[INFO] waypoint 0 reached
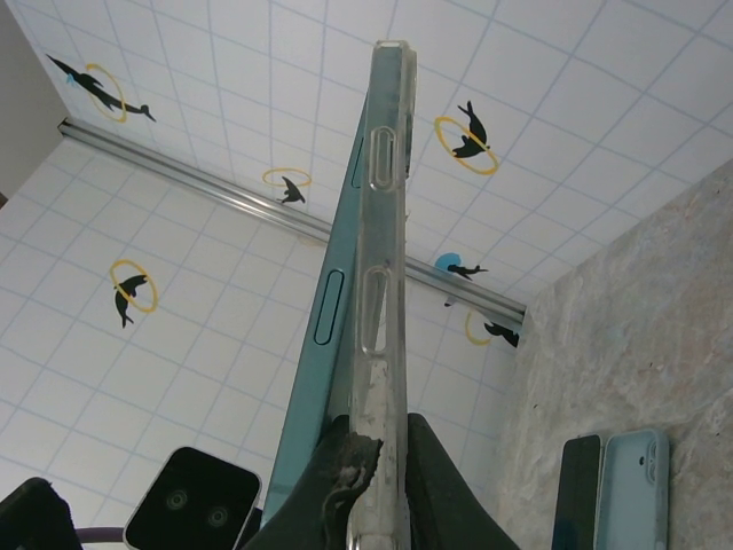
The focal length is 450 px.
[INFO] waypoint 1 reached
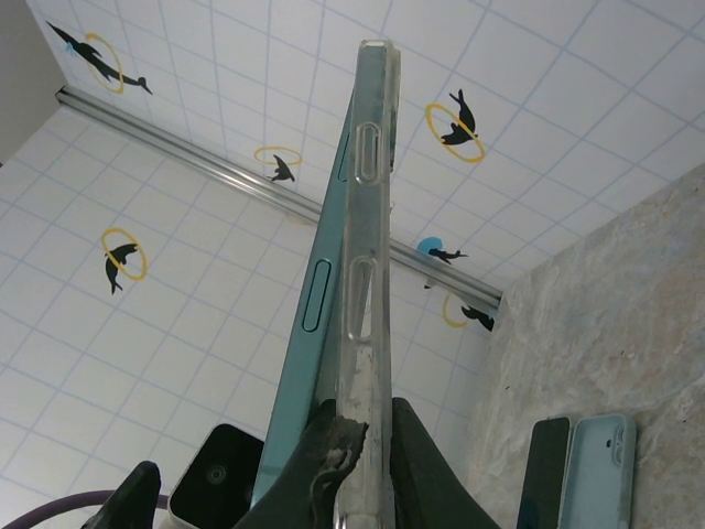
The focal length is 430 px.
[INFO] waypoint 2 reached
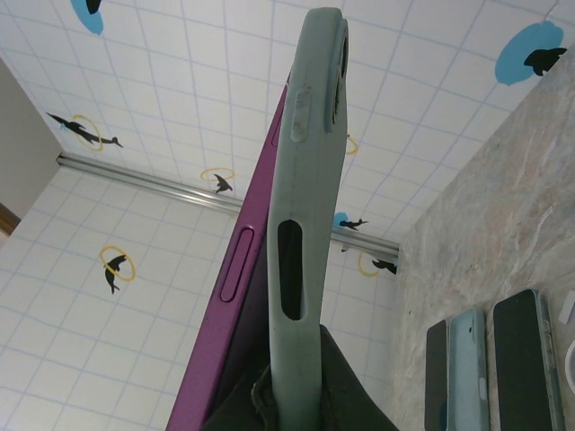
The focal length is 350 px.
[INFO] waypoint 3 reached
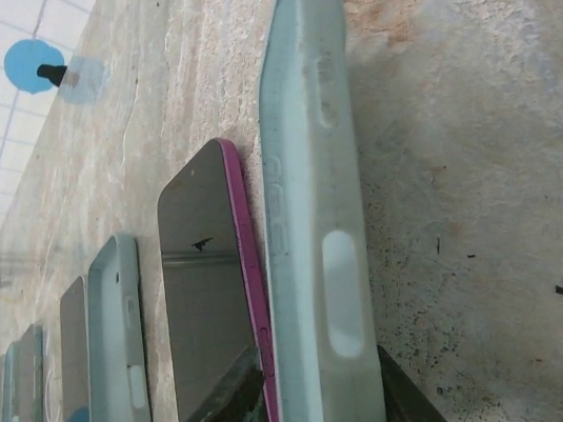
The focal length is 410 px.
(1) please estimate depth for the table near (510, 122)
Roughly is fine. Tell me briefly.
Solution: Close to 10 centimetres.
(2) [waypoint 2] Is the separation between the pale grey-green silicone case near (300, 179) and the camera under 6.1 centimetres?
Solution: no
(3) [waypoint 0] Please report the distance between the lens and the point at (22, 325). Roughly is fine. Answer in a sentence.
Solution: The depth is 72 centimetres.
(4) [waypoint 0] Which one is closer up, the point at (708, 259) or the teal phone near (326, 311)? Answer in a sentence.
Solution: It's the teal phone near (326, 311).
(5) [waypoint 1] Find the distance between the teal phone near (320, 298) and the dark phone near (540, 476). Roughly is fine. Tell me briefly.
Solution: 46 centimetres
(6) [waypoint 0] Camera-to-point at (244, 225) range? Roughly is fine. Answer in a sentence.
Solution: I'd say 86 centimetres.
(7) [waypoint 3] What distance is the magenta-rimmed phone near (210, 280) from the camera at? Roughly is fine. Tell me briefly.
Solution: Depth: 18 centimetres.
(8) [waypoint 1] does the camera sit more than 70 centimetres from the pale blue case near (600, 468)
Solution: no
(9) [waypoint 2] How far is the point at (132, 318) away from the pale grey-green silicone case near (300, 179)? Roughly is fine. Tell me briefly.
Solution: Around 84 centimetres.
